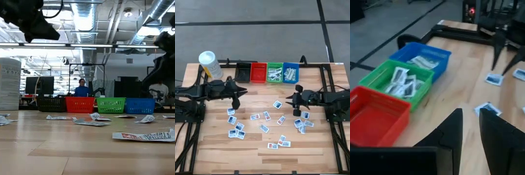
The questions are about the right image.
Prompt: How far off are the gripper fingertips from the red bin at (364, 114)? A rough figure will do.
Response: 0.35 metres

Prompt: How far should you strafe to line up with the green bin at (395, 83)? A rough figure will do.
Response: left by 0.18 metres

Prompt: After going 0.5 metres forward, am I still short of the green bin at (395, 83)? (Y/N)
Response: N

